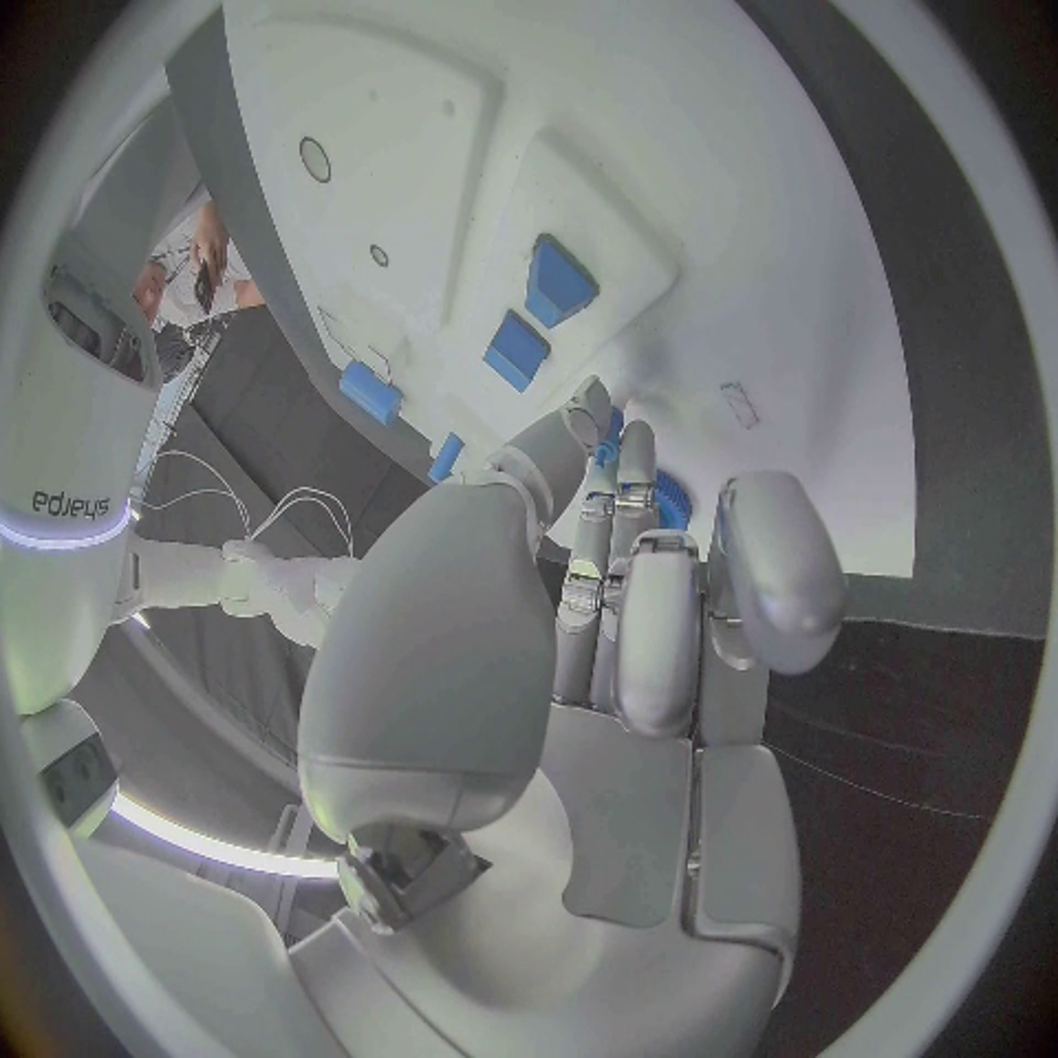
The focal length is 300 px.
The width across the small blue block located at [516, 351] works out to 2.0 cm.
